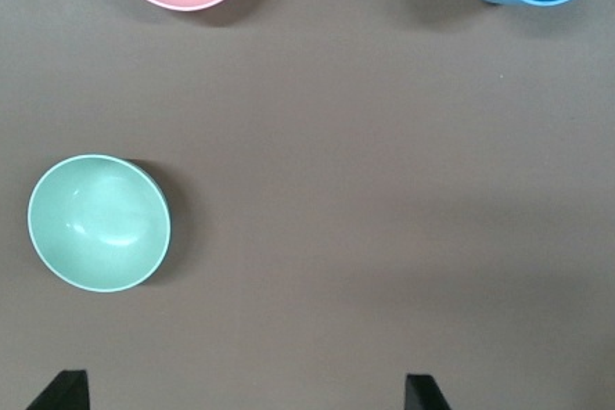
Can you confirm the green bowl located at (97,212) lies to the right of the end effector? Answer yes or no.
no
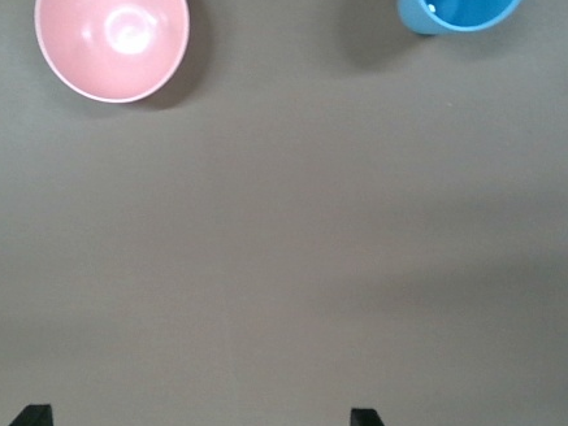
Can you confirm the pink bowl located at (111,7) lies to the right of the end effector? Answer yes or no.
no
